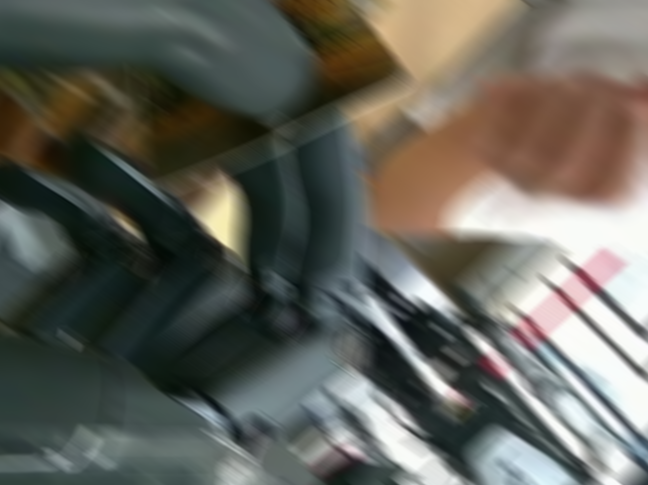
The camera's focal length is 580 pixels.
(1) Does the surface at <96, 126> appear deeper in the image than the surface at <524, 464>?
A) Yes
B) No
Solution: B)
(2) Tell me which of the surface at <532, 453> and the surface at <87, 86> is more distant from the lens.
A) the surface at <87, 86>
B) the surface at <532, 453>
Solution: B)
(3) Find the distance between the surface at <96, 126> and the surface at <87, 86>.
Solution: 1.4 cm
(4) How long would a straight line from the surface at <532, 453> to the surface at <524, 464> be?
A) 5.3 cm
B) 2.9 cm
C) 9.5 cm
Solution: A)
